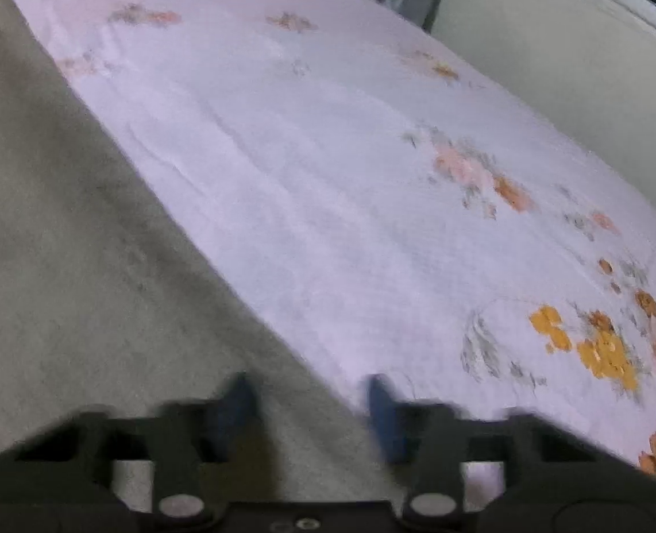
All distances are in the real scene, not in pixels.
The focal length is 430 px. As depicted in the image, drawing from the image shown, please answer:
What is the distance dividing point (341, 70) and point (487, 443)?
0.529 metres

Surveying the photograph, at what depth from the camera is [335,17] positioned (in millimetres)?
785

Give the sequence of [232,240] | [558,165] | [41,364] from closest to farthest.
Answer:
1. [41,364]
2. [232,240]
3. [558,165]

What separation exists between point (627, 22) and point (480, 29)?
0.518 metres

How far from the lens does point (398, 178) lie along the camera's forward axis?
0.342m

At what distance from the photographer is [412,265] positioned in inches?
10.48

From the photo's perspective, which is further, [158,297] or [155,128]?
[155,128]

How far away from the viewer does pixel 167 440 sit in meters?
0.074

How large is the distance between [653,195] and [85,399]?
1413 millimetres

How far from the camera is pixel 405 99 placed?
51.0cm

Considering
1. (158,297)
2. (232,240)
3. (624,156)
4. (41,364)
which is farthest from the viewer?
(624,156)

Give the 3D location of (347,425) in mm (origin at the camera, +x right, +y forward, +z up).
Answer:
(8, 153, -60)

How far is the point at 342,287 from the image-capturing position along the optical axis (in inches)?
9.22

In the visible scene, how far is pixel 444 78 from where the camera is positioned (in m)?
0.684

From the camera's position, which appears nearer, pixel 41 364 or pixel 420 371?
pixel 41 364

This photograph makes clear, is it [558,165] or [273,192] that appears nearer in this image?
[273,192]

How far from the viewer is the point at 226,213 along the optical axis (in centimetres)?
24.8

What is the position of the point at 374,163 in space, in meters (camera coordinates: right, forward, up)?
(0.039, 0.348, 0.086)

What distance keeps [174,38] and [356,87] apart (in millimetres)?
238

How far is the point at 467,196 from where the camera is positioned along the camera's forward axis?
0.361 metres

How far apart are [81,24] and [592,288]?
67.0 cm

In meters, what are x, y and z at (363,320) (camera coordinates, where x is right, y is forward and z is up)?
(0.019, 0.222, -0.028)

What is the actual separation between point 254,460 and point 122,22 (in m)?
0.582
